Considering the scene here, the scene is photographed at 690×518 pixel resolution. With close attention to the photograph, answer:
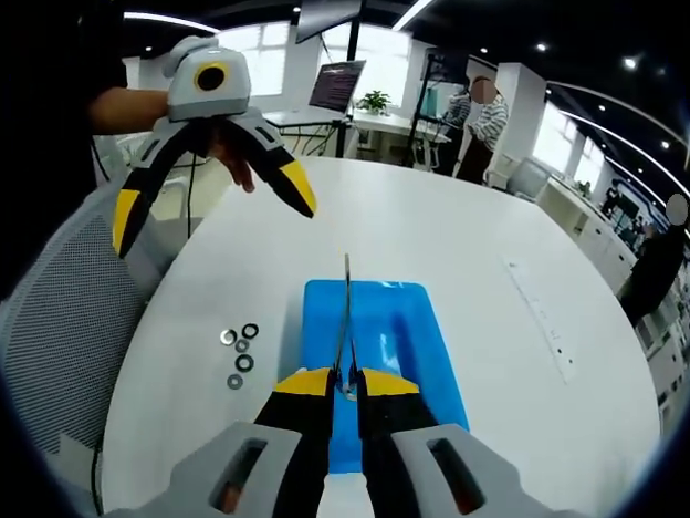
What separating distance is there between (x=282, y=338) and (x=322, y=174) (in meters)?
0.47

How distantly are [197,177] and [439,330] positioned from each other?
10.127 ft

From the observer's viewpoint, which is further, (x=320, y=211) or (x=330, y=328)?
(x=320, y=211)

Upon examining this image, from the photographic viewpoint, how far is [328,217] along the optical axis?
41.8cm

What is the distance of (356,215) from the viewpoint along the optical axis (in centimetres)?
43.6

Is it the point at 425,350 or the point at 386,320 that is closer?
the point at 425,350

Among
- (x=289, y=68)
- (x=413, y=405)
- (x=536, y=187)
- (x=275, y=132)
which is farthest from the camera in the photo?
(x=289, y=68)

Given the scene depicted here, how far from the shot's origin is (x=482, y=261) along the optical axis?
1.236ft

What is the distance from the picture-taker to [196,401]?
0.505 ft

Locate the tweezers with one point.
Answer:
(346, 316)

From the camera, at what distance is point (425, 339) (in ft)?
0.68

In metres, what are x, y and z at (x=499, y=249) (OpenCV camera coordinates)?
(0.327, -0.022, 0.420)

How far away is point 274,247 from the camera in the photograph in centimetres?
33.6

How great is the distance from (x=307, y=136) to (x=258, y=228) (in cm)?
379.4

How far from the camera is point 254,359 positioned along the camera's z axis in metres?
0.20

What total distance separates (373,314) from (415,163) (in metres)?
2.39

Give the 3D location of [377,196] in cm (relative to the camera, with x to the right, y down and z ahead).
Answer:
(7.3, -14.2, 51.4)

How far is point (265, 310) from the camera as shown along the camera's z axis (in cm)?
24.9
